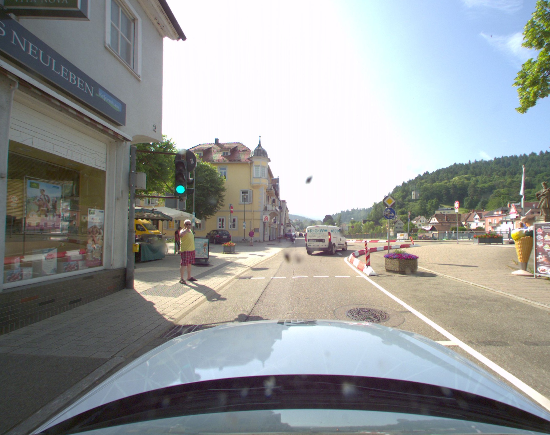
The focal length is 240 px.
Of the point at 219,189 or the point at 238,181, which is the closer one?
the point at 219,189

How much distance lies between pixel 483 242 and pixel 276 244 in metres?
18.9

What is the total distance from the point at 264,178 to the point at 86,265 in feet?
90.5

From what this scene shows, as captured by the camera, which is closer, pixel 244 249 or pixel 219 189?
pixel 244 249

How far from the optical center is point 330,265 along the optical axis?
10.2m

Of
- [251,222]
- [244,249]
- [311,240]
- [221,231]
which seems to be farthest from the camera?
[251,222]

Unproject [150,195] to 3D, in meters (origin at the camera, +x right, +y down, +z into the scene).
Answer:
(-3.05, -0.53, 6.33)

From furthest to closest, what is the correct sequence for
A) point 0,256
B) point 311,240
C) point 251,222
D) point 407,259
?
1. point 251,222
2. point 311,240
3. point 407,259
4. point 0,256

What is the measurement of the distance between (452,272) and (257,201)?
84.8 ft

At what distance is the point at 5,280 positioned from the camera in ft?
12.3

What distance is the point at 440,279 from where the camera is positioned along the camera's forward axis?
6948mm

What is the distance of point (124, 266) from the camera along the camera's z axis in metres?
6.07

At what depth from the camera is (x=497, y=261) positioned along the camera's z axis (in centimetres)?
961

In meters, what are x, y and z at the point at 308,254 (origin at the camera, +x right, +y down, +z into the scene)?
(2.16, 2.31, 15.03)

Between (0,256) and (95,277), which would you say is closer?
(0,256)

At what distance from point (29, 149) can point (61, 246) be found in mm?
1980

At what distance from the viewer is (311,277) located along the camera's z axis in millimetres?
7583

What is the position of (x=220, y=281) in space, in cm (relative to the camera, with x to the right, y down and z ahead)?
(-159, 190, 738)

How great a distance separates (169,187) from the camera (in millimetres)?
6362

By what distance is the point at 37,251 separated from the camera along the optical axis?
4.89 meters

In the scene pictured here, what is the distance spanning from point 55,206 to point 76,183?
6.42ft

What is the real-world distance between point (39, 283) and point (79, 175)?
2.54m

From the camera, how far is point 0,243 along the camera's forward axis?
12.1ft
